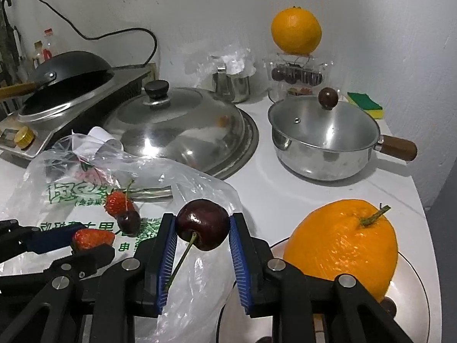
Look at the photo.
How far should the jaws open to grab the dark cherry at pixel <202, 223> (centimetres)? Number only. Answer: 2.6
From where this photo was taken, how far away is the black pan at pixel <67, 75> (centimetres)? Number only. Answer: 49.8
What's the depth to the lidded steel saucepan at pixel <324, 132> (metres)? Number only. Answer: 0.316
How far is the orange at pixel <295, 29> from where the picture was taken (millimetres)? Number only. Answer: 333
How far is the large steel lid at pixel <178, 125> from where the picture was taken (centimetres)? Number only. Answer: 33.9
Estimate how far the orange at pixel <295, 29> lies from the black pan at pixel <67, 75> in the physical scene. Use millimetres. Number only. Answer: 521
